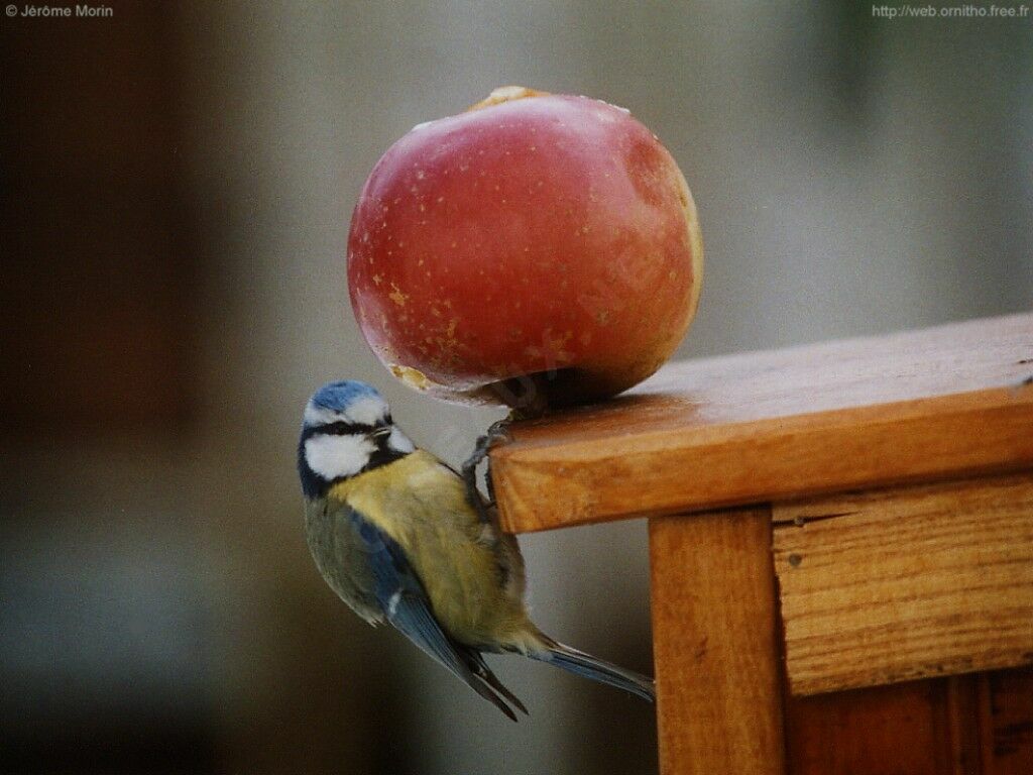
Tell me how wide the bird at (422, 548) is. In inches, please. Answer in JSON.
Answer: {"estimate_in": 1.7}
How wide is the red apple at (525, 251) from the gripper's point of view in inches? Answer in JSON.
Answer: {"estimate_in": 2.9}
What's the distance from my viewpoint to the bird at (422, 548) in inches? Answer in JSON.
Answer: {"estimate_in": 15.4}
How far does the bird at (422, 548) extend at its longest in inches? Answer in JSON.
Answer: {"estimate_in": 4.5}
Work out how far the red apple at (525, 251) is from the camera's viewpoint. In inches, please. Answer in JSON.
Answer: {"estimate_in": 12.6}
